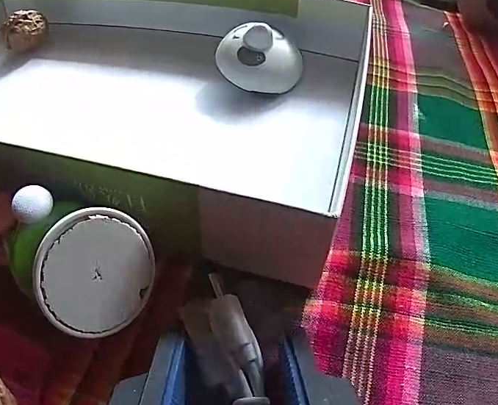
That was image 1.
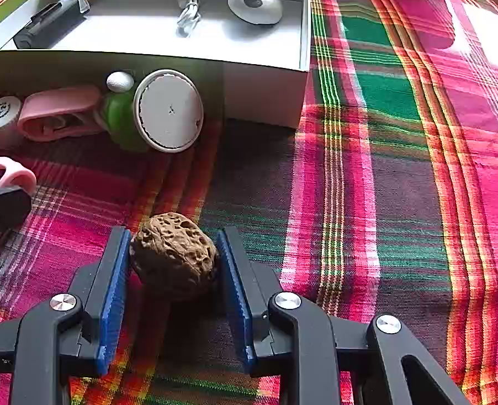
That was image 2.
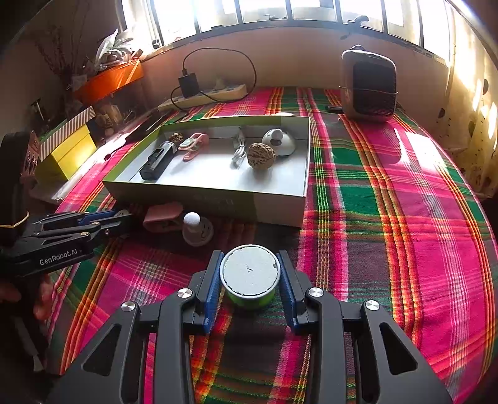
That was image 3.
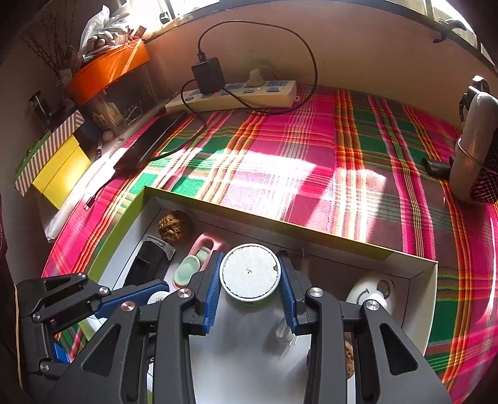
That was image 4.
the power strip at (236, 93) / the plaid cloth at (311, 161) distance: 7.7 inches
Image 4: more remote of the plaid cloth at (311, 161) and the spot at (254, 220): The plaid cloth at (311, 161)
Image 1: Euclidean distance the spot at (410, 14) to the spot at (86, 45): 8.8 inches
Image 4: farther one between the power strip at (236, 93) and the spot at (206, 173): The power strip at (236, 93)
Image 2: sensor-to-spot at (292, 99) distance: 6.0 inches
